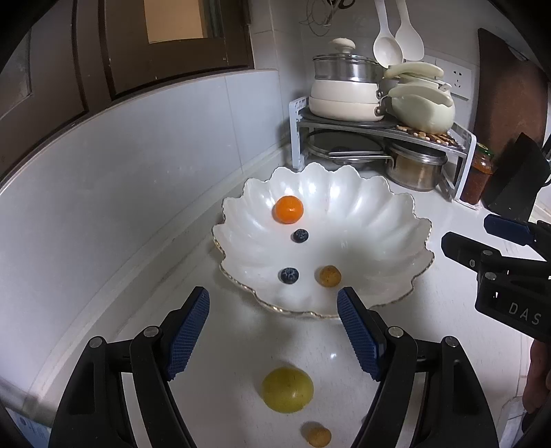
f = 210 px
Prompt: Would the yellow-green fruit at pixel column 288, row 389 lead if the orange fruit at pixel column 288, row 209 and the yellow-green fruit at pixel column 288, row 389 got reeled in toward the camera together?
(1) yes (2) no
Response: 1

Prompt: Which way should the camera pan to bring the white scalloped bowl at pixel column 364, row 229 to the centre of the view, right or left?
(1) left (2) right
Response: 2

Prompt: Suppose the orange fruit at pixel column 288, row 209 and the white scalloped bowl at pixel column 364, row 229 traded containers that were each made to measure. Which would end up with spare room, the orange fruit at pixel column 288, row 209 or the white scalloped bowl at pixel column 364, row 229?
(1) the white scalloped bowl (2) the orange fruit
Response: 2

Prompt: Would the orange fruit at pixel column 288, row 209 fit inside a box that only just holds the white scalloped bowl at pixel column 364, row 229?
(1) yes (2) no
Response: 1

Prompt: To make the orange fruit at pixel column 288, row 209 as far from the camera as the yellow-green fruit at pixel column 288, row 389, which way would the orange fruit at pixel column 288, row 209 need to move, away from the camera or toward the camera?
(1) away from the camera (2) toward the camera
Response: 2

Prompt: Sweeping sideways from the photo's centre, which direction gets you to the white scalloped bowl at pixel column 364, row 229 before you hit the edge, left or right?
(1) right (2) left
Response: 1

